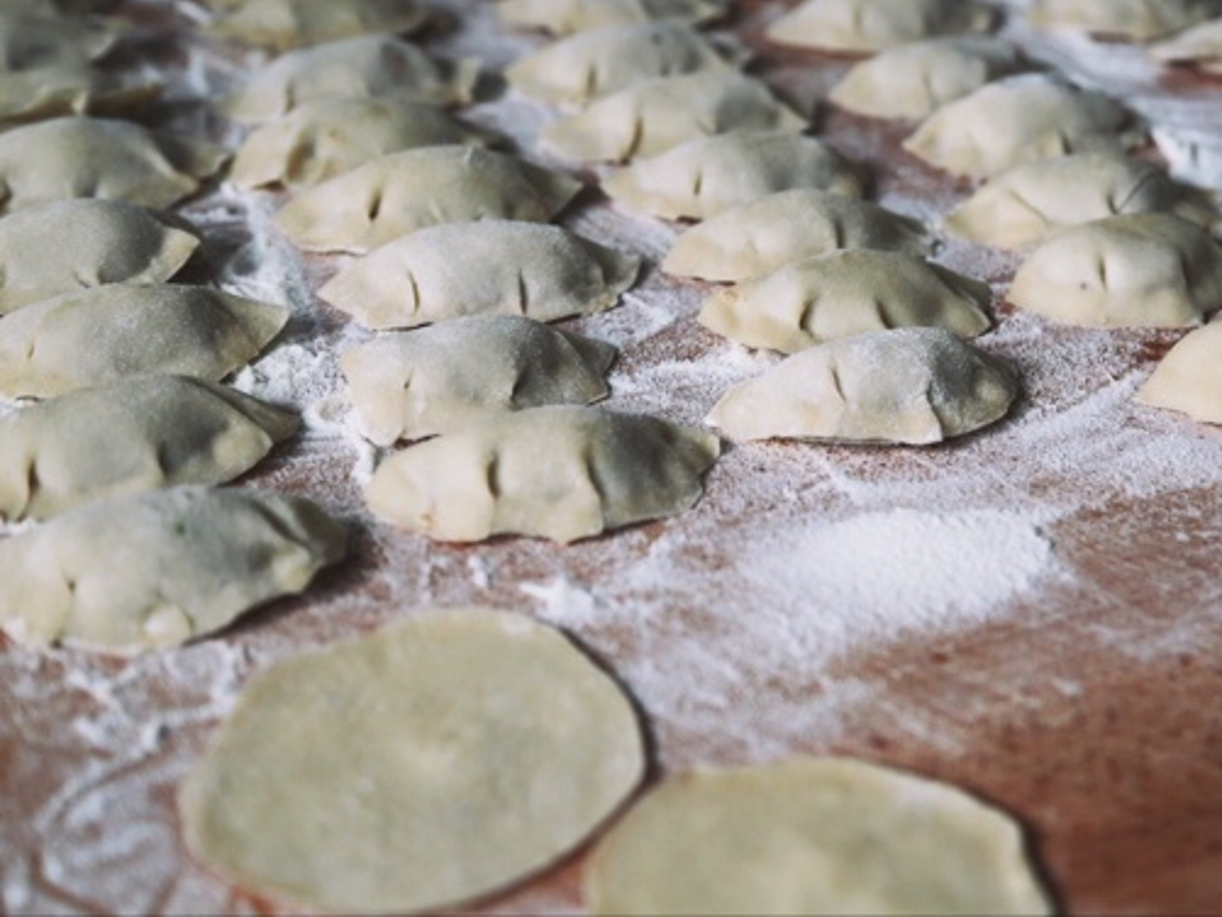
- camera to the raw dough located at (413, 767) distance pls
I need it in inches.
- 20.1 in
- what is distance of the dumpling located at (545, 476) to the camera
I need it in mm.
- 578 mm
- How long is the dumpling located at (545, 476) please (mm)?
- 81 mm
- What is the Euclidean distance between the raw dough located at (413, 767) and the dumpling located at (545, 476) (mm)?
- 90 mm
